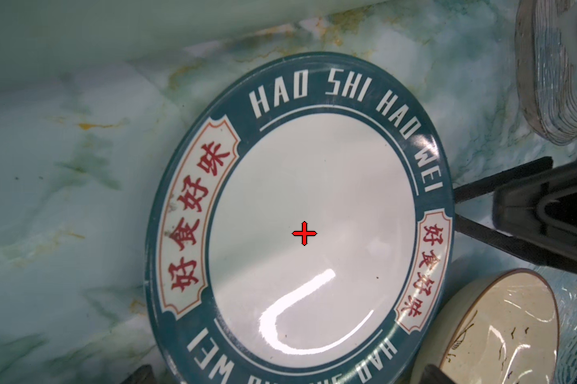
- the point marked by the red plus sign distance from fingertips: 6.8 cm
